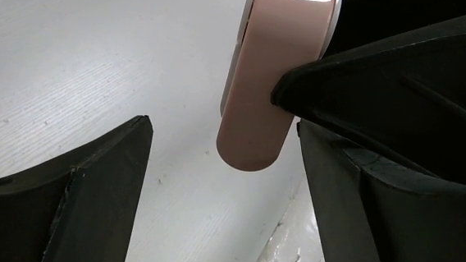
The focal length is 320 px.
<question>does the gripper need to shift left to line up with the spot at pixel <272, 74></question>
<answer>No.</answer>
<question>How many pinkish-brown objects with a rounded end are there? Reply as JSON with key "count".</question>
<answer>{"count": 1}</answer>
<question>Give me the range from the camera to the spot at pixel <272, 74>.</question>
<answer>94 millimetres.</answer>
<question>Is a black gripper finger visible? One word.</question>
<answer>Yes</answer>
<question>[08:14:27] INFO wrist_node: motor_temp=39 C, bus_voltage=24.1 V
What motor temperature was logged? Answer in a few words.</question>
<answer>39 C</answer>
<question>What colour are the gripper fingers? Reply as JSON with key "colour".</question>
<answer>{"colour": "black"}</answer>
